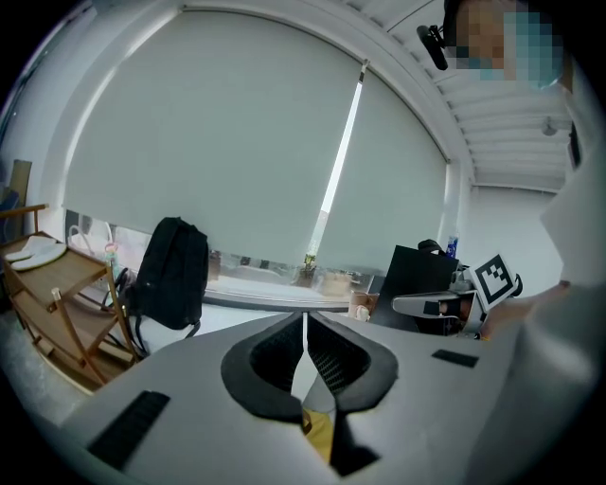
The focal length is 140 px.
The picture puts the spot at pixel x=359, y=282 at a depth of 140 cm.
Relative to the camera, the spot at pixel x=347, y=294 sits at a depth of 137 cm.
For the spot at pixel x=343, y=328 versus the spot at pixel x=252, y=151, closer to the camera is the spot at pixel x=343, y=328.
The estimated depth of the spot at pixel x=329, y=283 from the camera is 131 cm.
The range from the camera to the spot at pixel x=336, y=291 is 134 cm.
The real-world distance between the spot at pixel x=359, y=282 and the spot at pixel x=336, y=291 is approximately 27 cm.
